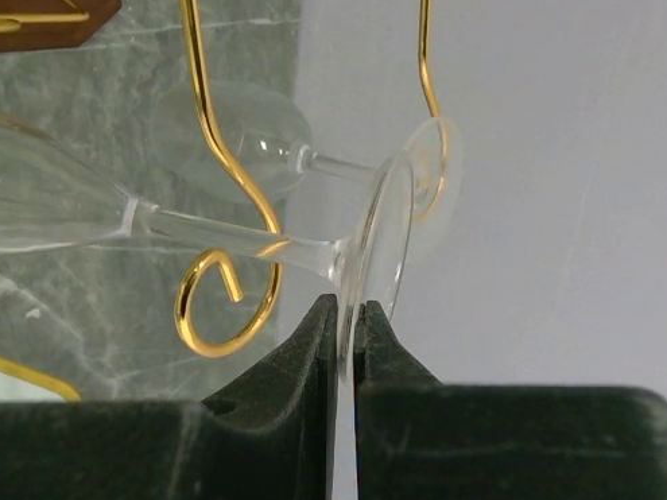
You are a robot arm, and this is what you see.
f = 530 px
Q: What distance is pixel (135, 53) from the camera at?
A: approximately 0.396 metres
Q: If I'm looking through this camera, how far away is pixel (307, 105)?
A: approximately 0.525 metres
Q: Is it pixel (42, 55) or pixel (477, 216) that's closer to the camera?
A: pixel (42, 55)
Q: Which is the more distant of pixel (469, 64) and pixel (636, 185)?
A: pixel (469, 64)
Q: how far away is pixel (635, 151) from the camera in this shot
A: approximately 0.346 metres
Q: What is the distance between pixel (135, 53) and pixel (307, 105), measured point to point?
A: approximately 0.176 metres
